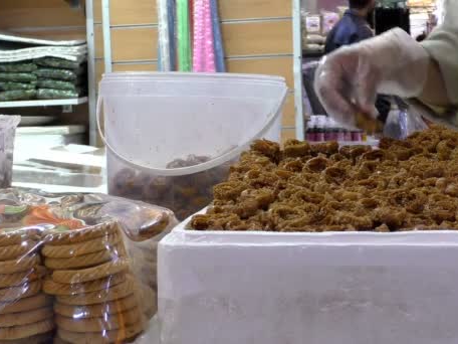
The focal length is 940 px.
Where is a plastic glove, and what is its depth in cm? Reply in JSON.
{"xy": [370, 75], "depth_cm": 143.5}
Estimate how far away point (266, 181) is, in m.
1.15
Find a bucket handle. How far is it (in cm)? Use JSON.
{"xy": [191, 168], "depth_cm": 145.1}
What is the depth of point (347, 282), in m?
0.96
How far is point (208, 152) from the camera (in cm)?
152.0
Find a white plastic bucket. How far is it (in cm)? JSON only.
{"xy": [182, 131], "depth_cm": 151.0}
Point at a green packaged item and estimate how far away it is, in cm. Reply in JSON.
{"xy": [58, 73], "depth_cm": 324.1}
